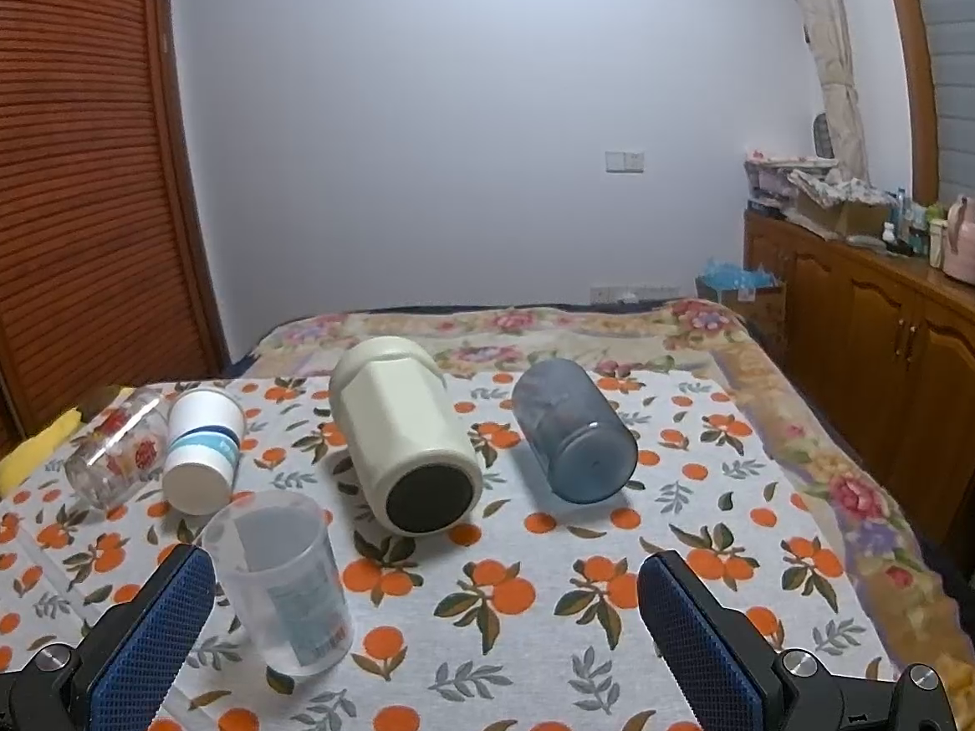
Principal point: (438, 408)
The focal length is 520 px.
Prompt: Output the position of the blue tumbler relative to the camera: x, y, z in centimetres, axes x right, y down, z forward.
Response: (9.1, 2.5, 30.7)

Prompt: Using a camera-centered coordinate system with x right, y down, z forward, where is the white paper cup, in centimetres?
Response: (-15.7, 3.5, 33.9)

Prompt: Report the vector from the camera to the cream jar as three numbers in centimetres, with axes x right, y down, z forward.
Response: (-1.0, 2.5, 28.9)

